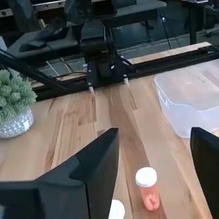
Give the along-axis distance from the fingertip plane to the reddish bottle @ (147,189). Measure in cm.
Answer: 10.0cm.
